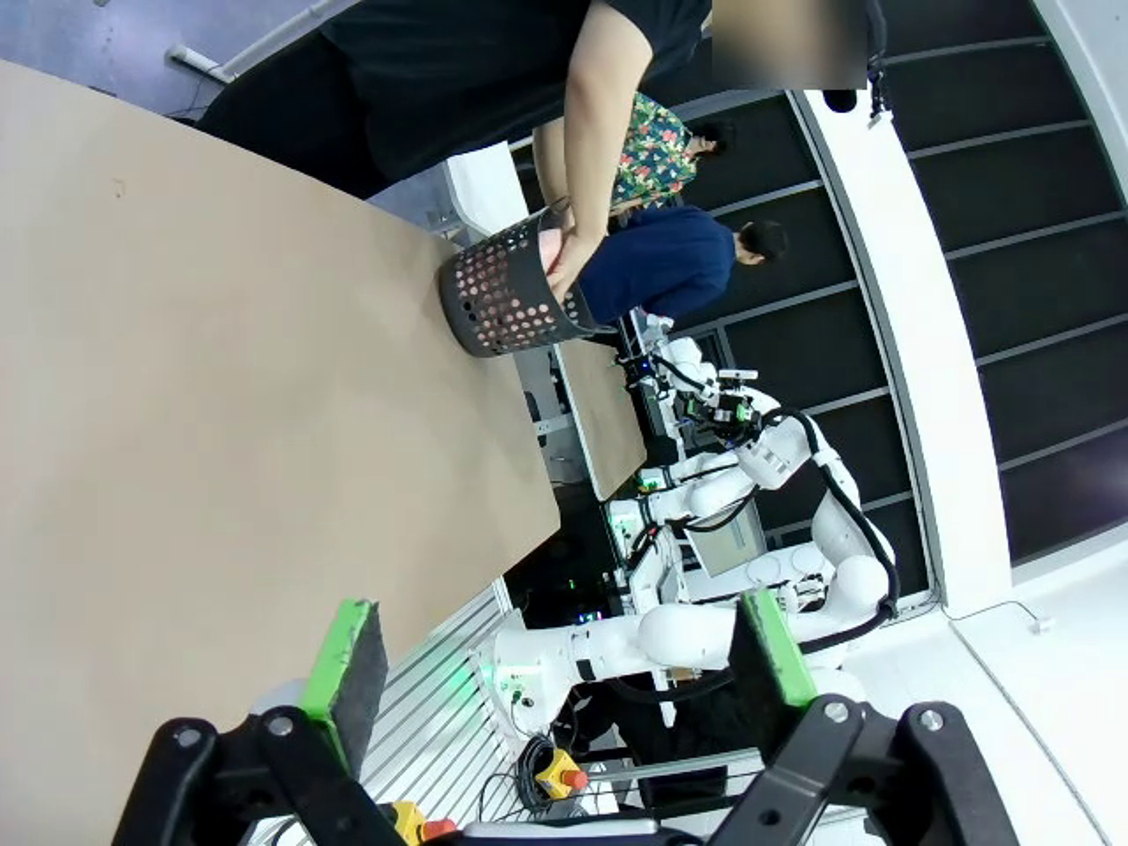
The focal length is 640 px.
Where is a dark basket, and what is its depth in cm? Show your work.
Position in the image: (503, 309)
Opposite edges: (488, 239), (540, 345)
Span in the image = √((540 − 488)² + (345 − 239)²) = 118 px
Real span ≈ 19.9 cm
Distance = focal length × real span / span in the image = 640 × 19.9 / 118 = 107.9 cm
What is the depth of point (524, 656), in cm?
111.8
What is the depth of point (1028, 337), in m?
3.904
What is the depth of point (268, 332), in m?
0.598
